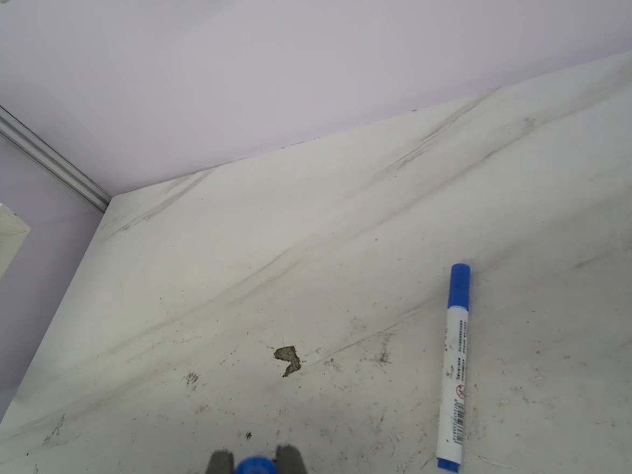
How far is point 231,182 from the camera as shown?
0.528 metres

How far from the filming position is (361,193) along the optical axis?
40.3 cm

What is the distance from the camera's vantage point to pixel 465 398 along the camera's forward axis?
0.868 ft

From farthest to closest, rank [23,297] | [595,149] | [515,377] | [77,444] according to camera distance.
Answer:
[23,297], [77,444], [595,149], [515,377]

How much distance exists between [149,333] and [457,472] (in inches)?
14.57

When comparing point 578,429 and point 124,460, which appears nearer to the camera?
point 578,429

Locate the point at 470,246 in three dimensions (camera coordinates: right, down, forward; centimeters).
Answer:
(12.0, 0.9, 32.1)

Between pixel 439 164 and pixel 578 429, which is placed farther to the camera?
pixel 439 164

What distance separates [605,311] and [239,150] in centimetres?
43.7

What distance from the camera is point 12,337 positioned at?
56.1 cm

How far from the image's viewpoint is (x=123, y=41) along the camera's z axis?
1.400 ft

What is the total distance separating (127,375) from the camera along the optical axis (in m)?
0.422

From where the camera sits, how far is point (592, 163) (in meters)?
0.316

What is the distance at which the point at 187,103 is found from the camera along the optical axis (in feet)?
1.592

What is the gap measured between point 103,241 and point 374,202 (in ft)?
1.731

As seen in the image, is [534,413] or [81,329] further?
[81,329]

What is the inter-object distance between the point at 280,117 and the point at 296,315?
24.7 centimetres

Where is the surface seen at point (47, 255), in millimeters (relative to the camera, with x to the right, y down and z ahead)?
(-525, 33, 628)

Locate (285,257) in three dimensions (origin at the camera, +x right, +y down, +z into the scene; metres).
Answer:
(-0.037, 0.022, 0.404)

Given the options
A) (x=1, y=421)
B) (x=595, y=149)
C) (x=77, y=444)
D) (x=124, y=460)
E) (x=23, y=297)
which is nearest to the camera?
(x=595, y=149)

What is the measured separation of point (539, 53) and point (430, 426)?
1.025ft

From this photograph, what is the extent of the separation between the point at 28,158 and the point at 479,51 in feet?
2.408

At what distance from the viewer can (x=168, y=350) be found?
0.413 metres
